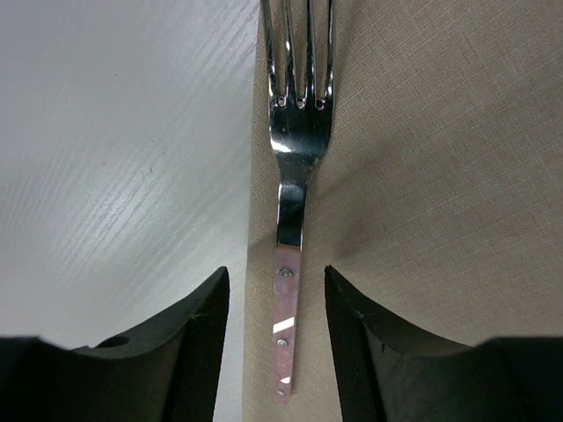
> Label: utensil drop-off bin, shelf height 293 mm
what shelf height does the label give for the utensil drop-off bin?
The label gives a shelf height of 293 mm.
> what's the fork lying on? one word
Cloth
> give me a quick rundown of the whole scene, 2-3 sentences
A metal fork with a pinkish handle lies on a tan cloth, with its tines toward the top of the view. A plain pale surface is visible on the left. Two black gripper fingers come in from the bottom, one on either side of the handle.
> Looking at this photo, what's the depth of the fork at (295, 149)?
13.3 centimetres
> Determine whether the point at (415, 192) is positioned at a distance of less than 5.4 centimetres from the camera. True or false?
false
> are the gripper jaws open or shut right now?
The gripper jaws are open.
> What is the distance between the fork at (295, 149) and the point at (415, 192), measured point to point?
4.9 centimetres
